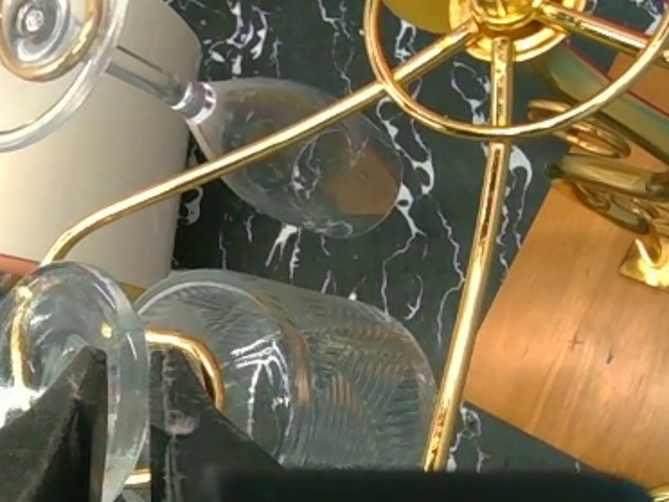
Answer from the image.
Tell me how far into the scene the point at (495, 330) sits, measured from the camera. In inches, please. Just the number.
18
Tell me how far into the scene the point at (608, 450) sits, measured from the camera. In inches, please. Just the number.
16
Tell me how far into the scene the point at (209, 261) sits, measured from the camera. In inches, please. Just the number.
21
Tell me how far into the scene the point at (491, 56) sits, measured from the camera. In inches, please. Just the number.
6
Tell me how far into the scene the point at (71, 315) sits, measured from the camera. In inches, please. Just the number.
6
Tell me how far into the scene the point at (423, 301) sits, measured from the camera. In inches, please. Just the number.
19
